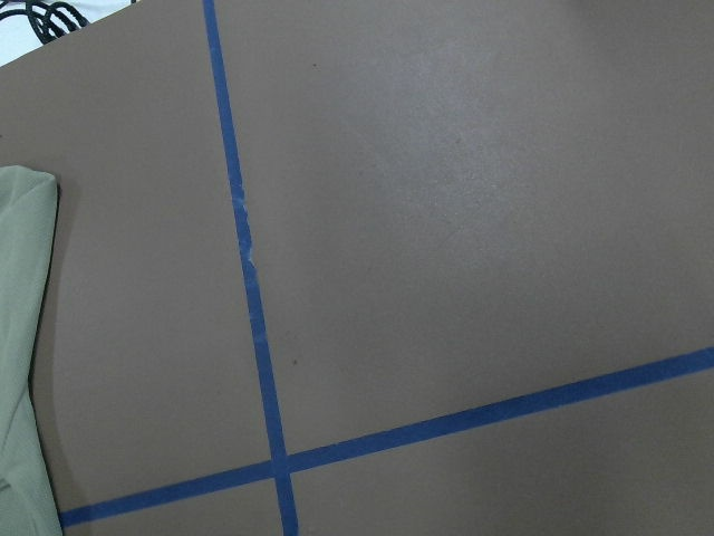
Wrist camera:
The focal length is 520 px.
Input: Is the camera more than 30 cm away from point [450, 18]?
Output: Yes.
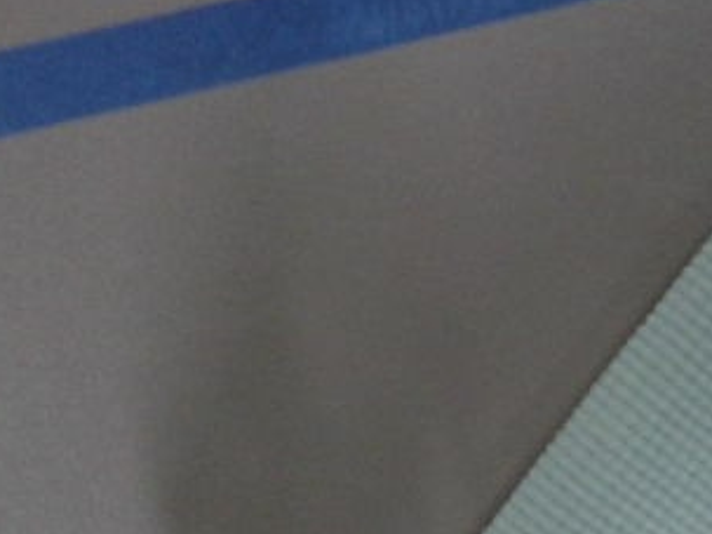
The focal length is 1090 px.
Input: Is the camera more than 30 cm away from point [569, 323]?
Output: No.
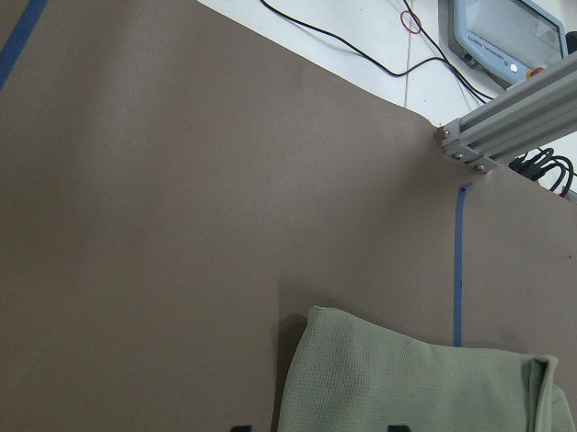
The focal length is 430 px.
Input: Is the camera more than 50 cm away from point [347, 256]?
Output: No.
